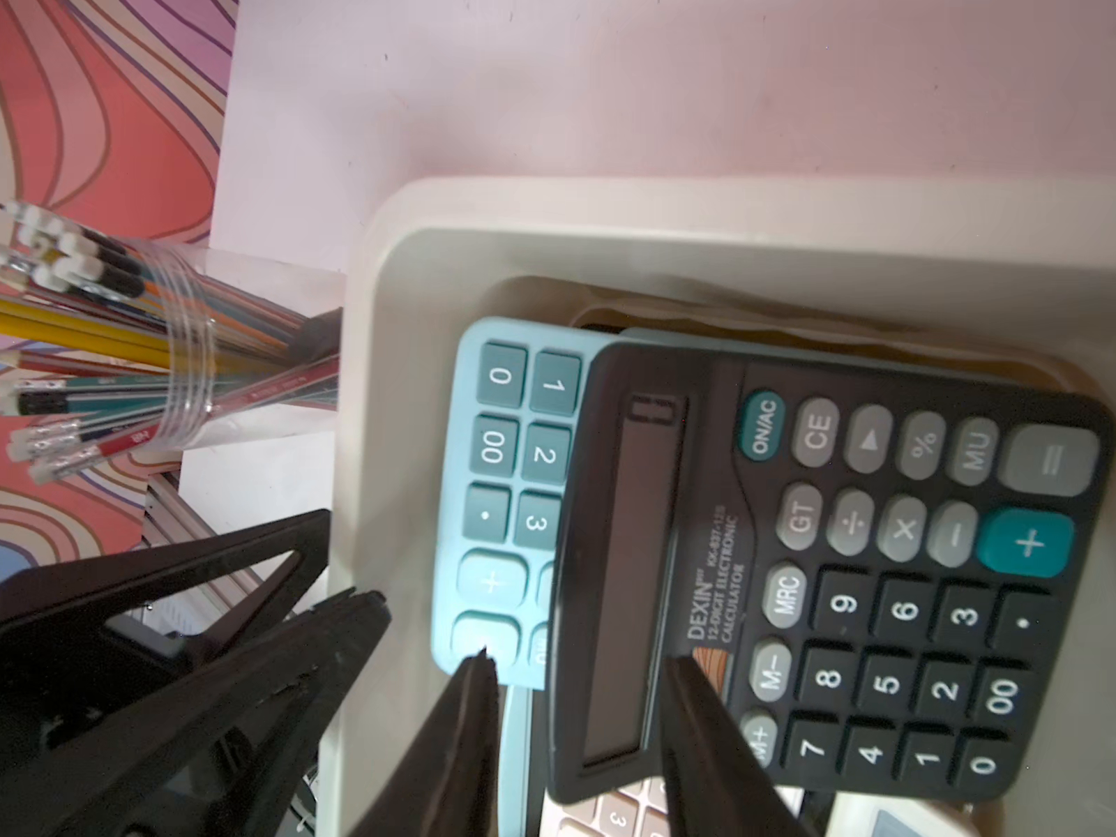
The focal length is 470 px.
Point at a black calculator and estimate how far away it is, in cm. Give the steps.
Position in the image: (826, 527)
Endpoints: (557, 569), (1068, 615)
Size in pixels = √((1068 − 557)² + (615 − 569)²) = 513 px
True size ≈ 13.8 cm
Depth = focal length × true size / size in pixels = 470 × 13.8 / 513 = 12.6 cm
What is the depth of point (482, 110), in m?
0.281
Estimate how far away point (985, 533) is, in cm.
12.6
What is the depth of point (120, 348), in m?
0.189
